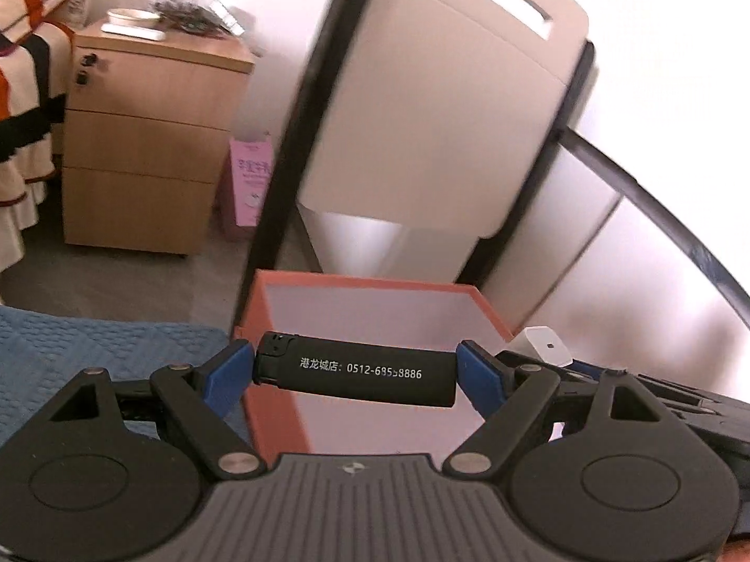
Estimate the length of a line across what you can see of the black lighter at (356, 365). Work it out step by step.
Real size ~ 2.2 cm
Edge pixels: (352, 399), (359, 343)
Size in the image = sqrt((359 - 352)**2 + (399 - 343)**2) = 56 px
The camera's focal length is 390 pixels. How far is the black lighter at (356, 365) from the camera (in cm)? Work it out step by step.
Depth = focal length * real size / size in the image = 390 * 2.2 / 56 = 15.3 cm
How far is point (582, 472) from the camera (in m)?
0.051
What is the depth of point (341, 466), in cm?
5.9
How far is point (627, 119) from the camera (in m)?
0.395
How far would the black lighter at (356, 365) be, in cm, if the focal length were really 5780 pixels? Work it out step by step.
Depth = focal length * real size / size in the image = 5780 * 2.2 / 56 = 227.1 cm
